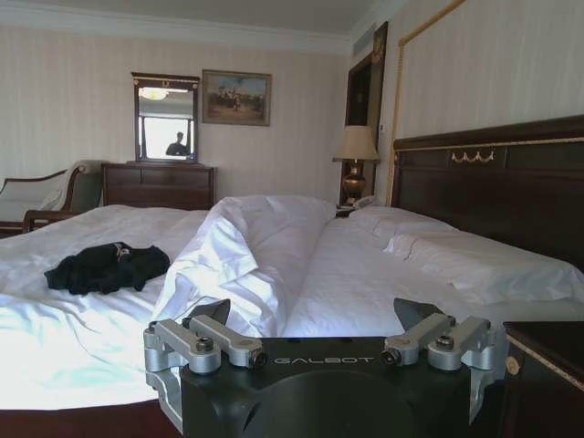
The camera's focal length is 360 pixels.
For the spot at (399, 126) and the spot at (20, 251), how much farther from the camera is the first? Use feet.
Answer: 5.3 ft
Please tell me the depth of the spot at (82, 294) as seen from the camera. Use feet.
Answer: 3.1 ft
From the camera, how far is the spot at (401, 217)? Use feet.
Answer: 7.1 ft
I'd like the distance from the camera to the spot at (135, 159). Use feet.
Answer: 13.6 ft
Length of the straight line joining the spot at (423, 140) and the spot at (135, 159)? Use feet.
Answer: 10.6 ft
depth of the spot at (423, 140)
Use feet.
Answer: 7.7 ft
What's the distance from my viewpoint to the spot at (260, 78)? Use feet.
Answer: 13.8 ft
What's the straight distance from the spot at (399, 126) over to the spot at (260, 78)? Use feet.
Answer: 6.7 ft
